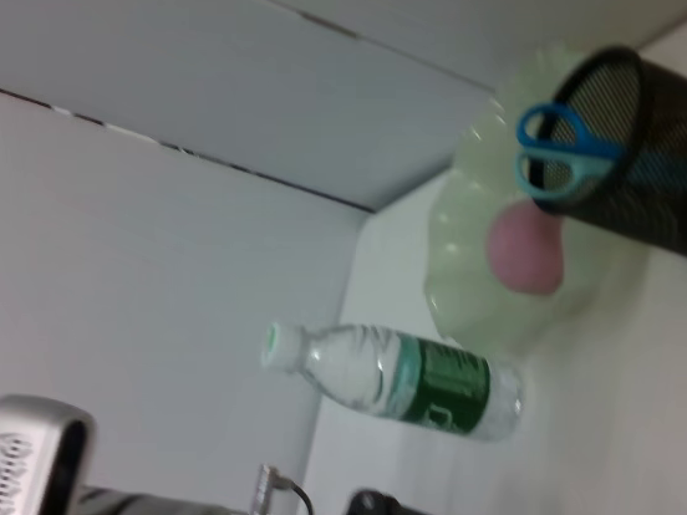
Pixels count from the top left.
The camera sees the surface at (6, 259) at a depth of 83.7 centimeters.
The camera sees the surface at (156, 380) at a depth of 87.6 centimeters.
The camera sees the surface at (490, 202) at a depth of 59.0 centimeters.
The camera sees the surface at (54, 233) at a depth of 85.7 centimeters.
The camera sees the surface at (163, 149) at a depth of 91.1 centimeters.
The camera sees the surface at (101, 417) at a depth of 85.4 centimeters.
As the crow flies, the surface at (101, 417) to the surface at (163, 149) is 31.7 centimeters.
